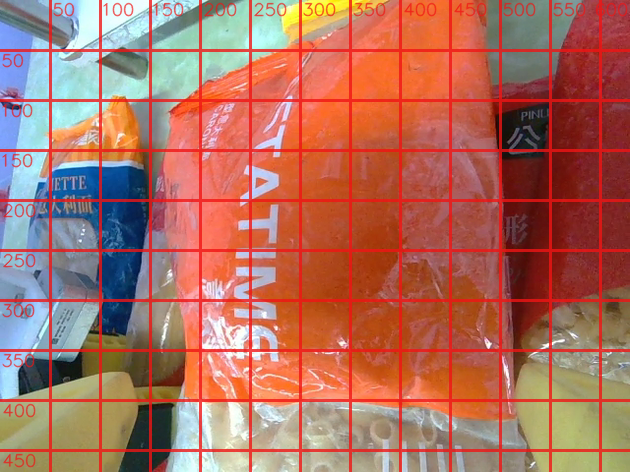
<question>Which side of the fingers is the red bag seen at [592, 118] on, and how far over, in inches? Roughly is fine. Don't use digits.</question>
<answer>Right three inches</answer>
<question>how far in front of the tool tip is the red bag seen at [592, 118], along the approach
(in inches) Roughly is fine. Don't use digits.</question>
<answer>Two inches</answer>
